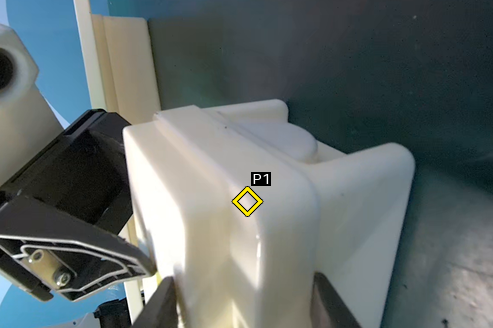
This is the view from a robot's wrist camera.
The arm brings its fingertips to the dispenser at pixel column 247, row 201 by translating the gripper 3 mm right, 37 mm up and 2 mm forward.
